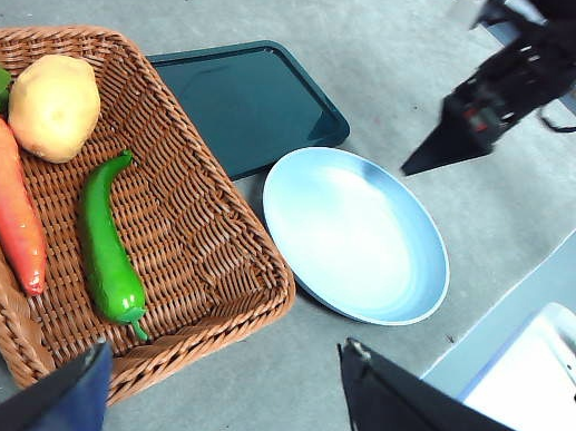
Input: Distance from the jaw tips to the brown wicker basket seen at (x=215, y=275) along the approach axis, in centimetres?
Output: roughly 25.2 cm
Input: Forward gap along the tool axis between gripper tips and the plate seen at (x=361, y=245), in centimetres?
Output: roughly 36.0 cm
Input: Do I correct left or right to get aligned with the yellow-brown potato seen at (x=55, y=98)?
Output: left
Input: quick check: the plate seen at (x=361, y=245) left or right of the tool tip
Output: right
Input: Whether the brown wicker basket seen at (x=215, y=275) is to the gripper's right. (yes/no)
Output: no
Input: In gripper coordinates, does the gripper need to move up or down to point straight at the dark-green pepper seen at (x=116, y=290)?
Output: down
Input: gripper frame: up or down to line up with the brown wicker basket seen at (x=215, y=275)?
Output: down
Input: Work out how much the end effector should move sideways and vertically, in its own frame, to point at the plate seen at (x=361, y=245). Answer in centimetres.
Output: 12.9 cm right, 9.3 cm down
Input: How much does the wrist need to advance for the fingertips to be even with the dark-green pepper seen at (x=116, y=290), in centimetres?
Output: roughly 18.6 cm
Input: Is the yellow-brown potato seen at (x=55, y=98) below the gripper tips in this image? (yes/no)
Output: no
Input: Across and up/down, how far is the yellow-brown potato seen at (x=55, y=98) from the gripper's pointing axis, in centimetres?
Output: 12.1 cm left, 4.9 cm up
